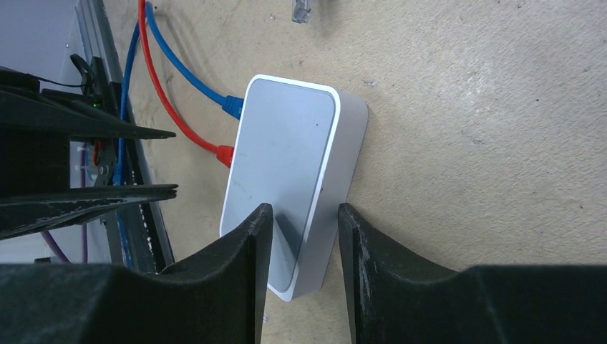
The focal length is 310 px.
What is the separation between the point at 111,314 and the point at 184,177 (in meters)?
0.256

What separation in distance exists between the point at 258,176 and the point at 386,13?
0.100 m

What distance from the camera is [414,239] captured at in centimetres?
13.0

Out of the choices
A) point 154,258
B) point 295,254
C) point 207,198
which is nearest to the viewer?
point 295,254

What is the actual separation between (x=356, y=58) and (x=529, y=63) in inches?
2.84

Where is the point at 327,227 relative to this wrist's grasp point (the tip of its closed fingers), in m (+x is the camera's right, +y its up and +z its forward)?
(0.011, 0.002, 0.002)

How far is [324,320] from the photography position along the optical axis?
162 mm

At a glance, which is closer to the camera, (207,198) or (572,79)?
(572,79)

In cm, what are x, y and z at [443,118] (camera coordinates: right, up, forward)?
(5.3, 2.3, 12.2)

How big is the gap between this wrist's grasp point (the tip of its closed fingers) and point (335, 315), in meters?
0.048

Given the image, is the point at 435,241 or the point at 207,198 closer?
the point at 435,241

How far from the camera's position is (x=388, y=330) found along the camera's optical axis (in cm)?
6.1

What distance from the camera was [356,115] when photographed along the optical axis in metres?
0.138

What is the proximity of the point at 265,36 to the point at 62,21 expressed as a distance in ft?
1.930

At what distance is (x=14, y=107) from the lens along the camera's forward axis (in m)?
0.146

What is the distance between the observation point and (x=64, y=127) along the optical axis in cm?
15.7

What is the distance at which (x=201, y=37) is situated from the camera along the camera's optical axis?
0.837 ft

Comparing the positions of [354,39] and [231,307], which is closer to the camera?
[231,307]

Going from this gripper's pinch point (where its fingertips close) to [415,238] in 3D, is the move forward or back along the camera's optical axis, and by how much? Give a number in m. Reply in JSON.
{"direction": "back", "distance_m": 0.019}

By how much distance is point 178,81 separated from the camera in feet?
0.928

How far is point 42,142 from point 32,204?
0.056 m

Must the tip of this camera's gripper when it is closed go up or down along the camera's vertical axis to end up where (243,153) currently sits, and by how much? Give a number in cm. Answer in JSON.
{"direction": "up", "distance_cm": 3.9}

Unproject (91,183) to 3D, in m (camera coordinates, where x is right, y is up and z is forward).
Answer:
(-0.302, -0.009, 0.427)

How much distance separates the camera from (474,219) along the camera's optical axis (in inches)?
4.50

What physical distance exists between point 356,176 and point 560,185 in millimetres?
78

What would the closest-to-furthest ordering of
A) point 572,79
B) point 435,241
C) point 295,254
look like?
1. point 572,79
2. point 435,241
3. point 295,254

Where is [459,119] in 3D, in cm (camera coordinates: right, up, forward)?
(5.7, 2.2, 11.8)
